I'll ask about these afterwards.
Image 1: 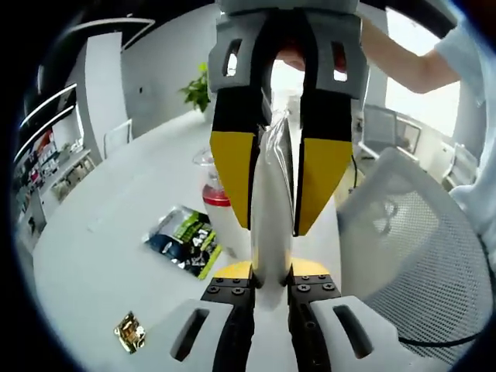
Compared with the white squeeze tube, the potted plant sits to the left in the photo.
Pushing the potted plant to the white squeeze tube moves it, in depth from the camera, closer
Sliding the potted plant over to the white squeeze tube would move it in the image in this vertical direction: down.
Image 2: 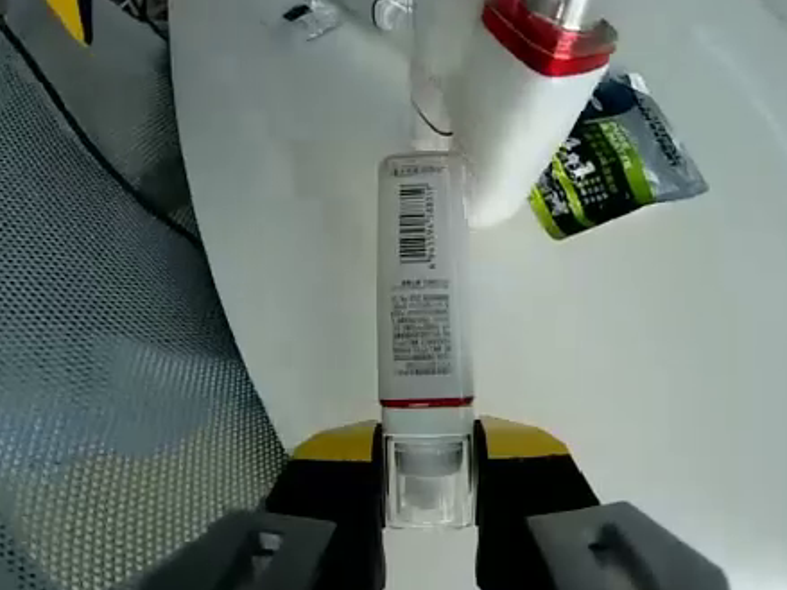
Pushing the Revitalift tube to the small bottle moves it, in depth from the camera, farther
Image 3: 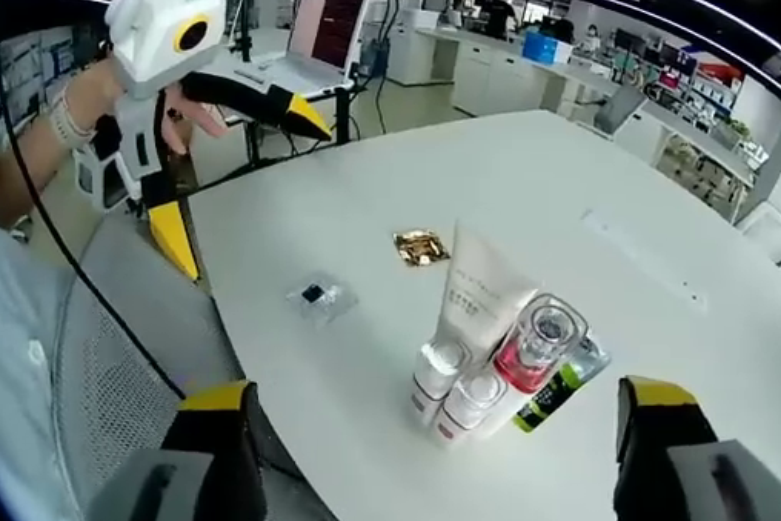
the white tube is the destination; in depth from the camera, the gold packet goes closer
